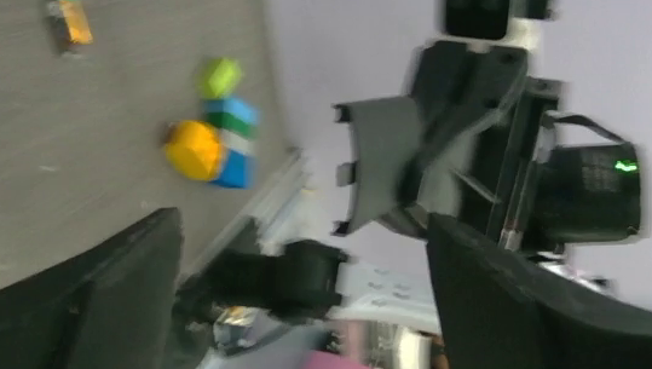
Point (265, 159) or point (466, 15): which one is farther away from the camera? Point (265, 159)
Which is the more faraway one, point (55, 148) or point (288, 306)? Point (288, 306)
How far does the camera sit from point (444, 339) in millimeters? Approximately 131 mm
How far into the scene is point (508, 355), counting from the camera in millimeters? Approximately 90 mm
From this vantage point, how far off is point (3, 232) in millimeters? Approximately 353 mm
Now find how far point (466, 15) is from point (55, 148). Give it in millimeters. Approximately 312 mm
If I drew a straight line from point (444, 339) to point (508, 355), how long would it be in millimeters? Approximately 42 mm
